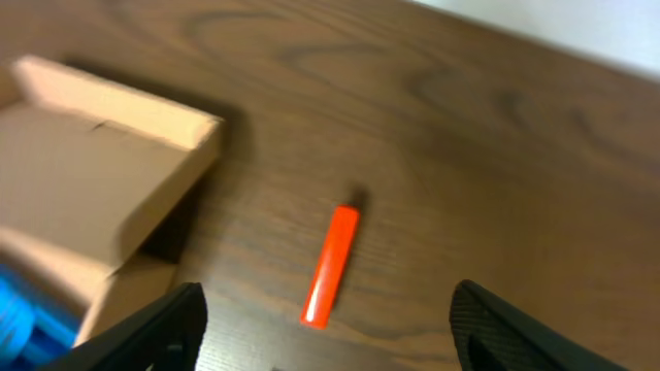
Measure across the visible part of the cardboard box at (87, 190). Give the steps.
Actual size: about 19.5 cm
Endpoints: (54, 291), (123, 85)
Size in pixels = sqrt((123 - 54)^2 + (291 - 85)^2) = 217 px
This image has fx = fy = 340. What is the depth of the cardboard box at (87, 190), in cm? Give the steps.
Distance = focal length * actual size / size in pixels = 340 * 19.5 / 217 = 30.6 cm
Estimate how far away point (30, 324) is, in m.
0.268
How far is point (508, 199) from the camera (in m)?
0.317
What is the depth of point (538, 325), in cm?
6.7
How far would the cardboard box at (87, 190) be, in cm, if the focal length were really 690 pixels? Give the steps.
Distance = focal length * actual size / size in pixels = 690 * 19.5 / 217 = 62.0 cm
